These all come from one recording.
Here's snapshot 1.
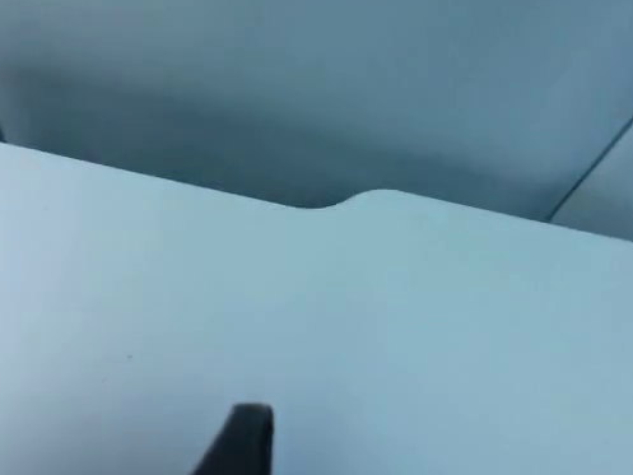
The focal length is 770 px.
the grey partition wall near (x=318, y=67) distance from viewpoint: 460 millimeters.
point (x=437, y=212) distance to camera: 497 millimeters.
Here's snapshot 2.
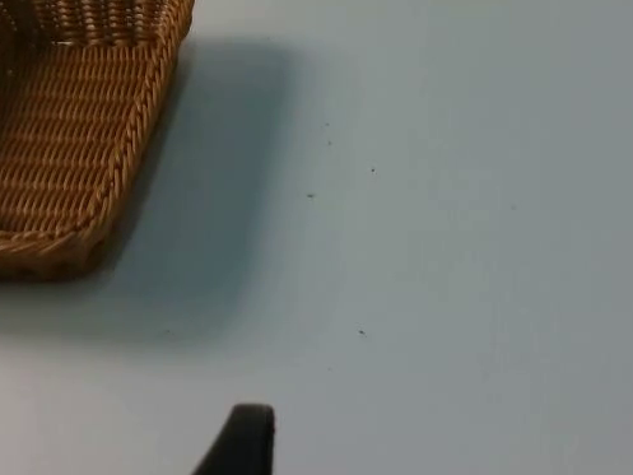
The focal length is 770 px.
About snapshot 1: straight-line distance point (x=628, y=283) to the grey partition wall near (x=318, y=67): 237 millimeters.
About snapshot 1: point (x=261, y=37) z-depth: 448 millimeters.
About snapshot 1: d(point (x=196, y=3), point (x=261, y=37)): 41 millimeters.
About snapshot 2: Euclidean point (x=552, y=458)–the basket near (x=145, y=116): 325 millimeters.
